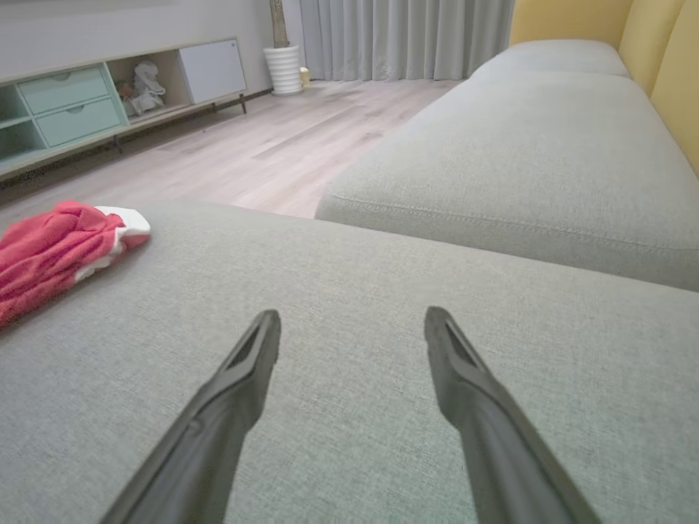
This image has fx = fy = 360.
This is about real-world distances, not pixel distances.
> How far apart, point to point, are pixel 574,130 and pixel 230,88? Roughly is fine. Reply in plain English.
Somewhere around 254 cm.
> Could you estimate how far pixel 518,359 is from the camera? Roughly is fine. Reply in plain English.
About 21 cm.
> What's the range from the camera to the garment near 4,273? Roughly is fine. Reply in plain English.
Around 28 cm.
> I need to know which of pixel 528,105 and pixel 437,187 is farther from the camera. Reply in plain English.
Looks like pixel 528,105.
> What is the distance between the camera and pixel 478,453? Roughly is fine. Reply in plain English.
That's 7 cm.
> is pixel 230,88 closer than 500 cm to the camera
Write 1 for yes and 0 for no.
1
